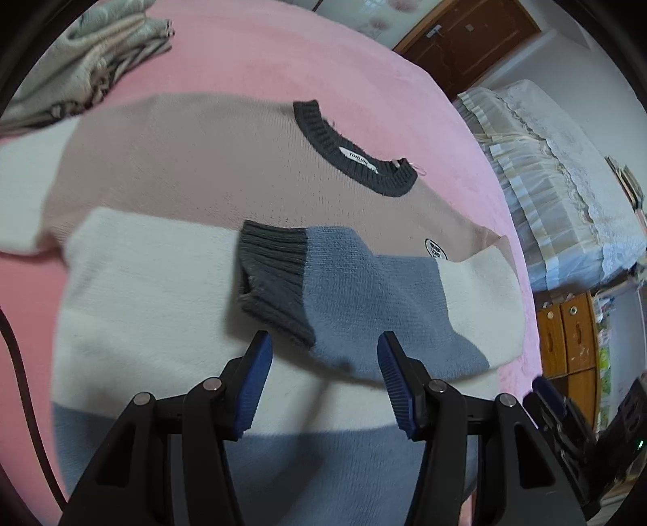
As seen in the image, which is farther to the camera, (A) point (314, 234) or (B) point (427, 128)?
(B) point (427, 128)

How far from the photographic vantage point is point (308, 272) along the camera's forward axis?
0.526 ft

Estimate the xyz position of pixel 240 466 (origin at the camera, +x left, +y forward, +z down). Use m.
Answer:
(0.048, 0.109, 0.112)

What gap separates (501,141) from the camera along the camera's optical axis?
3.213 ft

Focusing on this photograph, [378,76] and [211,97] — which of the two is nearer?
[211,97]

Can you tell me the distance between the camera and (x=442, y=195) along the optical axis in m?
0.343

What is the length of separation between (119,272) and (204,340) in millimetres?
65

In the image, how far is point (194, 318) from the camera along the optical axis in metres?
0.128

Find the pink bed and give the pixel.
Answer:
(283, 60)

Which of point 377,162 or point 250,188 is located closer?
point 250,188

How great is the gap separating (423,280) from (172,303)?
206 millimetres

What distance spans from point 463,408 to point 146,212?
0.617 feet

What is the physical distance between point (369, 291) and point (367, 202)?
103 mm

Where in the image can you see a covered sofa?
[566, 174]

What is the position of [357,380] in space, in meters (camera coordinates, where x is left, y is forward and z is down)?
(-0.025, 0.162, 0.073)

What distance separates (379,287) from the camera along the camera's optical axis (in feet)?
0.577

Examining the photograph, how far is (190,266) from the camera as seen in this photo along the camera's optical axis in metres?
0.134

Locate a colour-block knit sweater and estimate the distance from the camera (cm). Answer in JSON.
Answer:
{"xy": [161, 259], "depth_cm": 12.6}

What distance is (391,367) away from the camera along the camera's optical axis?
9.7cm

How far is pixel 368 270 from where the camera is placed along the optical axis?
6.92 inches
